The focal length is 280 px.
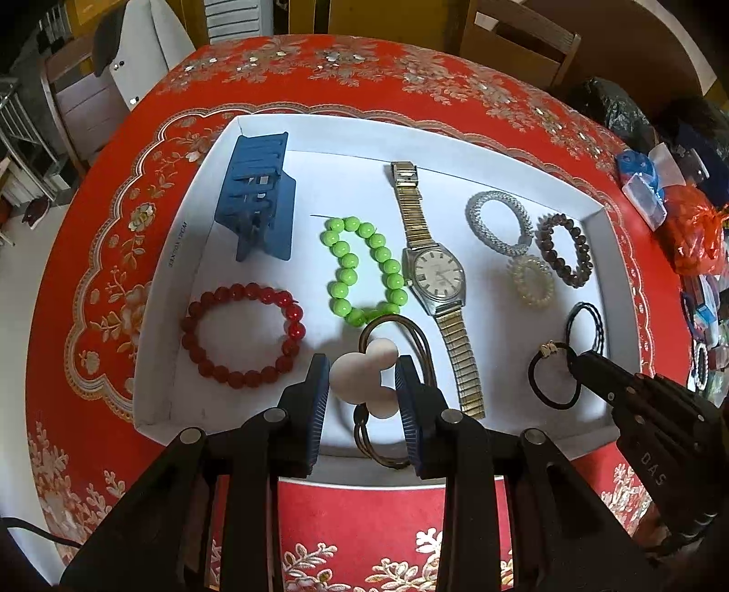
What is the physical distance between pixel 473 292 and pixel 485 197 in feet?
0.27

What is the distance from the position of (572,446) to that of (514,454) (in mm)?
131

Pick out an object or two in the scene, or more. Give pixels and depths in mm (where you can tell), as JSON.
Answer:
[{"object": "brown hair tie", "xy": [361, 375]}, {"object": "watch", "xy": [437, 278], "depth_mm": 160}, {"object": "gold charm", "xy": [551, 378], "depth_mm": 158}, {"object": "white tray", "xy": [191, 237], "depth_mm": 141}]

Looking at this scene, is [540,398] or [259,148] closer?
[259,148]

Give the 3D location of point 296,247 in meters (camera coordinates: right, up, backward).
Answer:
(-0.038, 0.030, -0.162)

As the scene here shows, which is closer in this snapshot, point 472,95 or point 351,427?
point 351,427

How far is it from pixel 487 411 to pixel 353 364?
8.9 cm

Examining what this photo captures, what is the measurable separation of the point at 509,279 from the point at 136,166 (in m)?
0.33

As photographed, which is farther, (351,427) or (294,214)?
(294,214)

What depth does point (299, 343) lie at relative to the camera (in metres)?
0.14

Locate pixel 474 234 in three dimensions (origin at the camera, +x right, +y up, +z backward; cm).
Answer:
(8.0, 4.5, -18.3)

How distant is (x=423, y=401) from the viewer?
0.09 meters

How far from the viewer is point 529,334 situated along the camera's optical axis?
165 millimetres

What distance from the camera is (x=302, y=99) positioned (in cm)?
21.7

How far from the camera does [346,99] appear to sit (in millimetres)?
223

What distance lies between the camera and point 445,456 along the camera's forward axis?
0.07 metres

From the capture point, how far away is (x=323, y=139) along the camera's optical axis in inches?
7.02

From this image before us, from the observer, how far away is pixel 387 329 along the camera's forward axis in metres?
0.15
